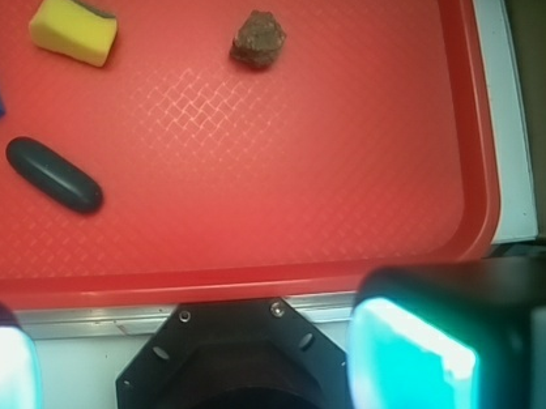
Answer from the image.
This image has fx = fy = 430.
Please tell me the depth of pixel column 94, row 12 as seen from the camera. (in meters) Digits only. 0.261
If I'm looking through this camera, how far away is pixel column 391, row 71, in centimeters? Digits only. 32.8
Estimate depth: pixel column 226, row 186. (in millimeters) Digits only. 303
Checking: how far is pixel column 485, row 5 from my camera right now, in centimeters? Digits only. 35.5
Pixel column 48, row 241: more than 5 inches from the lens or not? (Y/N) Y
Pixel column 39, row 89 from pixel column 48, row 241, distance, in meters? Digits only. 0.109
